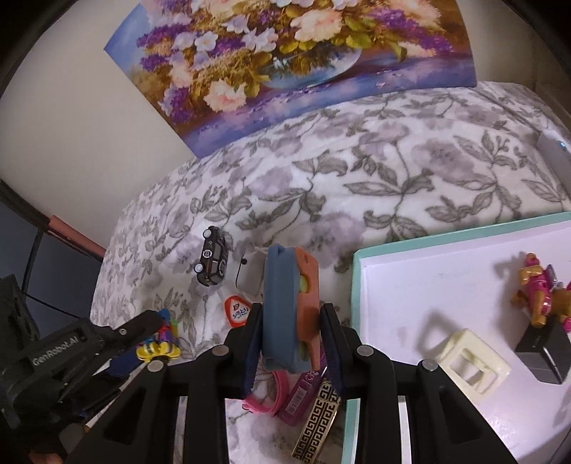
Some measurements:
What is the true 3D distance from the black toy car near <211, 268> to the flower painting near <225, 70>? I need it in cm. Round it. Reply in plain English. Around 32 cm, point to point.
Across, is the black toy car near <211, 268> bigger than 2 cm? yes
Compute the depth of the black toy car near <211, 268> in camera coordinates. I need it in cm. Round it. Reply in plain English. 24 cm, roughly.
